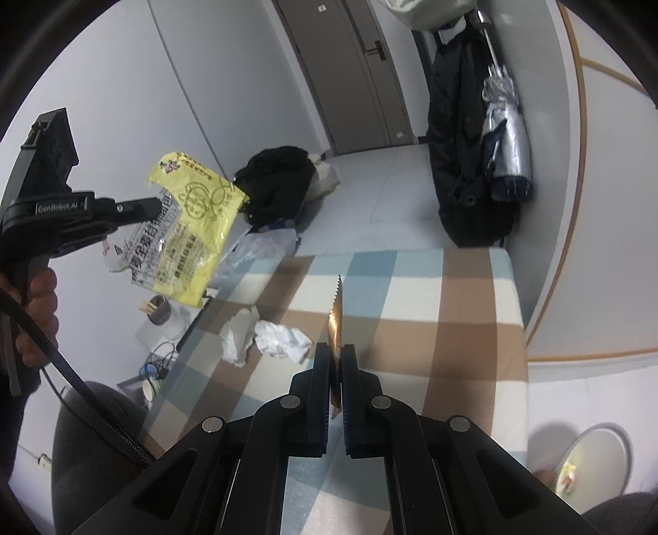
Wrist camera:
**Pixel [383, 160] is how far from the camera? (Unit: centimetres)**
190.6 cm from the camera.

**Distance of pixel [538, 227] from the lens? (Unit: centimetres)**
Somewhere near 29.5 cm.

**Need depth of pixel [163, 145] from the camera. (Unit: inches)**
I'd say 33.7 in.

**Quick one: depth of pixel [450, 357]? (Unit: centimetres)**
Close to 21.2 cm.

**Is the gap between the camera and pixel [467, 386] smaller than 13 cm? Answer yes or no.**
no

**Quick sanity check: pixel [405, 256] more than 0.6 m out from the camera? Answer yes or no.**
no

